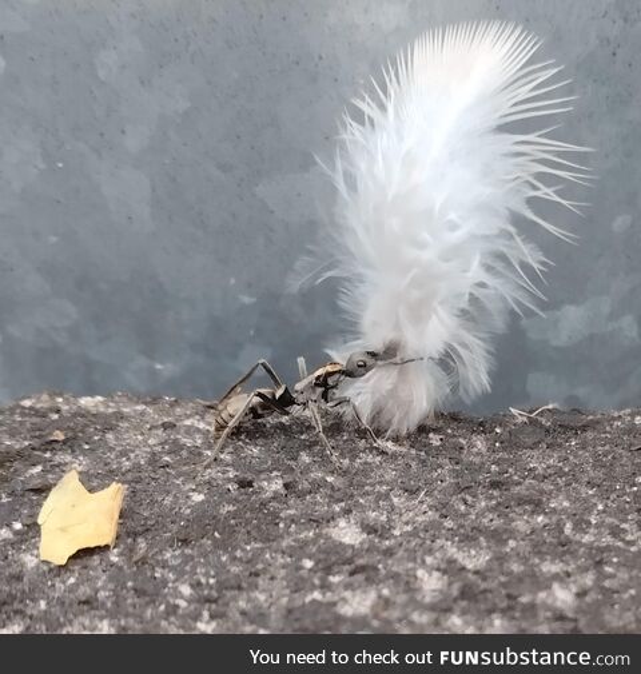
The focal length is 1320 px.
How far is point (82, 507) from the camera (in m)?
0.067
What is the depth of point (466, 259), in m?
0.073
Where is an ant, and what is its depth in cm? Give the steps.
Pixel: (297, 397)
Endpoints: (214, 421), (419, 359)
Apparent size = sqrt((419 - 214)^2 + (421 - 359)^2) = 214 px
Physical size: about 1.2 cm
Distance from the camera = focal length * physical size / apparent size = 1320 * 1.2 / 214 = 7.4 cm
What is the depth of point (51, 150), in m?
0.080
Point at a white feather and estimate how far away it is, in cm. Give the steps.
Pixel: (444, 214)
Endpoints: (395, 430), (492, 22)
Apparent size = sqrt((492 - 395)^2 + (430 - 22)^2) = 419 px
Physical size: about 2.3 cm
Distance from the camera = focal length * physical size / apparent size = 1320 * 2.3 / 419 = 7.2 cm
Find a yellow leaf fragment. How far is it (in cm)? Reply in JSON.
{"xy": [78, 518], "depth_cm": 6.7}
